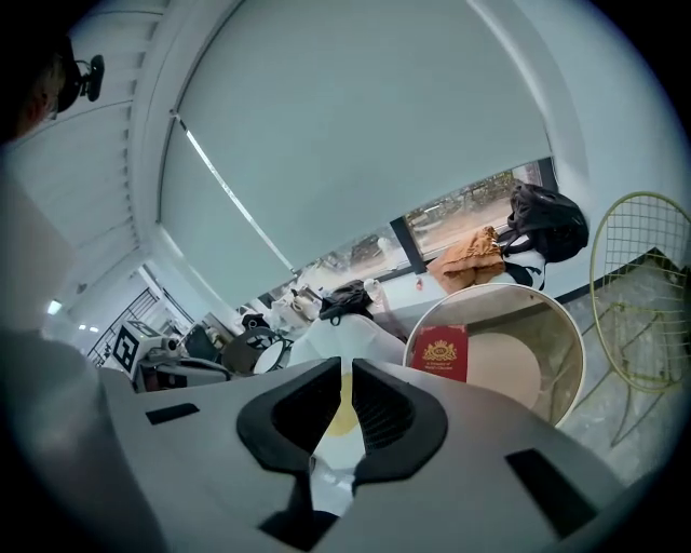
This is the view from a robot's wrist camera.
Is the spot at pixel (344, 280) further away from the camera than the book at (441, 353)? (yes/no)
yes
